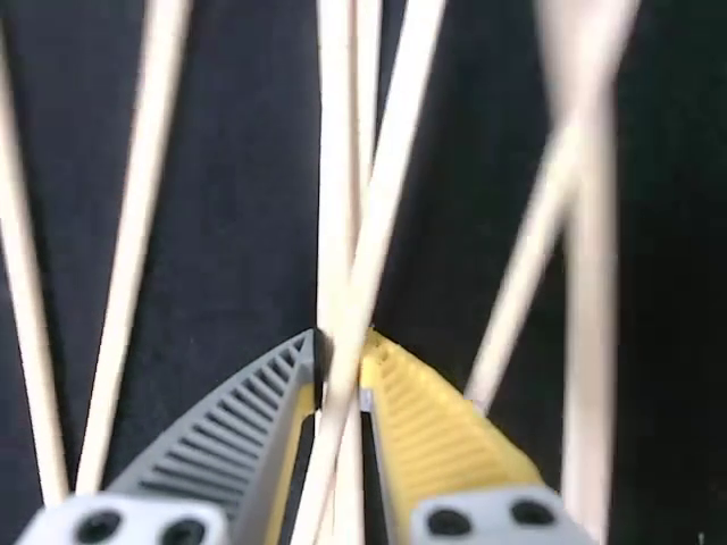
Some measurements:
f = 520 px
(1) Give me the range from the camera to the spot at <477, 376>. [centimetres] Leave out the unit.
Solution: 13.4
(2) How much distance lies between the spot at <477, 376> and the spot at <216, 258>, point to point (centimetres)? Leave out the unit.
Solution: 7.4
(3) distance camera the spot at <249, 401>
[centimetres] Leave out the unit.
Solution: 10.4
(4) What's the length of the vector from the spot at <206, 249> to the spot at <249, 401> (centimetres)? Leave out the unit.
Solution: 4.4
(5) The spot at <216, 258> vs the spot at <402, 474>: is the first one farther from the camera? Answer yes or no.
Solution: yes
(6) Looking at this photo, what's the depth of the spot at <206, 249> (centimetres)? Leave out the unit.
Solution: 13.0
